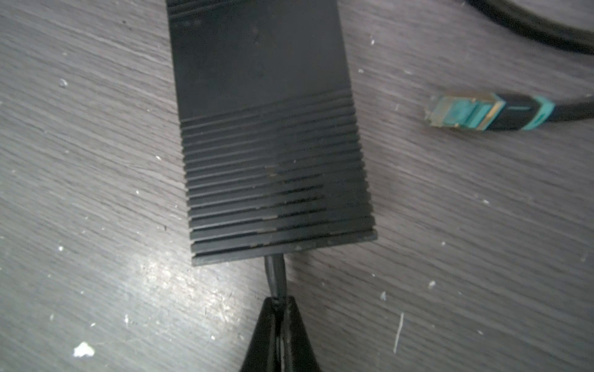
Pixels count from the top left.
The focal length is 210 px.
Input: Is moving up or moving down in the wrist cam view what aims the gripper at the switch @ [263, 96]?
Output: up
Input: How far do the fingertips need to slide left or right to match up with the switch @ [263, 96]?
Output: 0.8 cm left
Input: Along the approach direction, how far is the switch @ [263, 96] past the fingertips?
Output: ~2.9 cm
